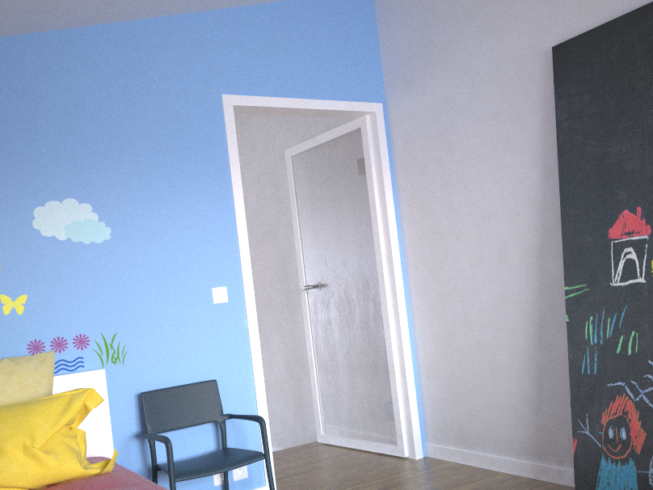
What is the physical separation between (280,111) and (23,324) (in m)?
1.78

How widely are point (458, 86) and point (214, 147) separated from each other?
132cm

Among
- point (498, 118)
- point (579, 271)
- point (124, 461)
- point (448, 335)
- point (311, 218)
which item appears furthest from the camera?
point (311, 218)

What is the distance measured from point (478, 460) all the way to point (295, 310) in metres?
2.09

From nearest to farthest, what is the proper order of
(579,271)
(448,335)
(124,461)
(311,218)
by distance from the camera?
(579,271)
(124,461)
(448,335)
(311,218)

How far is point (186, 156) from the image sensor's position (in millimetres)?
3656

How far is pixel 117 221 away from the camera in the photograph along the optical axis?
11.3 feet

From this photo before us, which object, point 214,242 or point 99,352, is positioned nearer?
point 99,352

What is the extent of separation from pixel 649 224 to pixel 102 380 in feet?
7.92

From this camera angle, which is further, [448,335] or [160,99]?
[448,335]

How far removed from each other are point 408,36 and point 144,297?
2086mm

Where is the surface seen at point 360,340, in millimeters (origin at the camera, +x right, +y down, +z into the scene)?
(218, 603, 4510)

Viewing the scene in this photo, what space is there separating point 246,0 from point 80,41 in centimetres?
91

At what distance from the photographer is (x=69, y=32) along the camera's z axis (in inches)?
135

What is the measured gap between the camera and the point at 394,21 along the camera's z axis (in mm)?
4245

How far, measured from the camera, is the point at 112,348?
3347 mm

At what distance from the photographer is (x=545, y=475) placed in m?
3.42

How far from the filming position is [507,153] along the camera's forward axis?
354cm

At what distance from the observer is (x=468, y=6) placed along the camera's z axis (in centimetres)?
372

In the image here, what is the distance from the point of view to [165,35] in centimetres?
368

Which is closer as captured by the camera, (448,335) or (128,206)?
(128,206)

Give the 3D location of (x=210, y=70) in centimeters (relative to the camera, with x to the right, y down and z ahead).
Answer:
(-60, -90, 378)

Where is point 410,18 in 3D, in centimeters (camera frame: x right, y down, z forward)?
(47, -128, 412)
